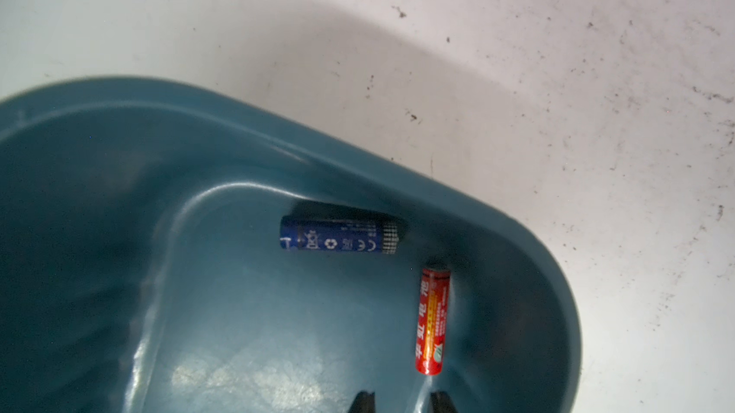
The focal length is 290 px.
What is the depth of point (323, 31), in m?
0.12
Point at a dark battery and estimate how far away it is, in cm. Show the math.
Location: (303, 234)
Opposite edges: (279, 232), (399, 237)
Apparent span = √((399 - 279)² + (237 - 232)²) = 120 px
Physical span ≈ 4.9 cm
Depth = focal length × physical span / apparent span = 290 × 4.9 / 120 = 11.8 cm
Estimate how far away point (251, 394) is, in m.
0.13
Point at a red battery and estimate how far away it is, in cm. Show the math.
Location: (436, 277)
Opposite edges: (427, 374), (436, 269)
Apparent span = √((436 - 427)² + (374 - 269)²) = 105 px
Physical span ≈ 4.8 cm
Depth = focal length × physical span / apparent span = 290 × 4.8 / 105 = 13.3 cm
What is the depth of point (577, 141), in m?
0.15
